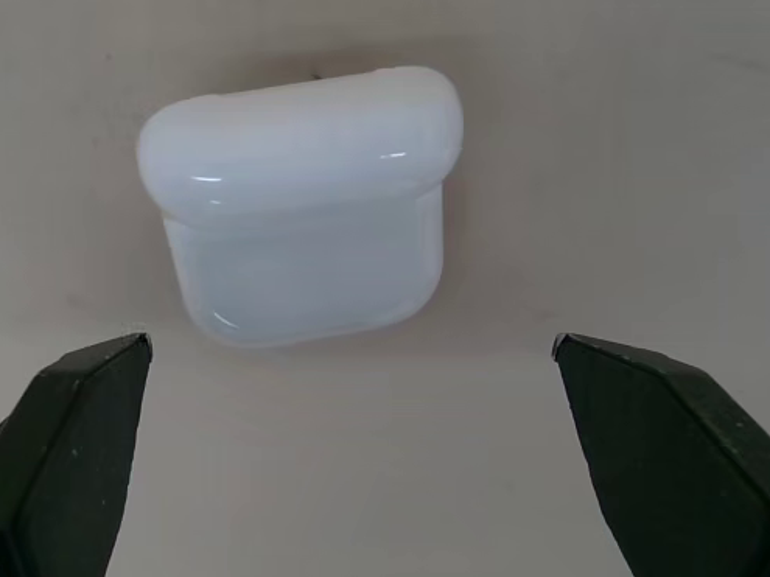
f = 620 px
[request] Any idea how wide the glossy white case is? In millimetres, please.
[reply] ~47 mm
[request] depth from camera for the glossy white case
In millimetres, please.
[reply] ~94 mm
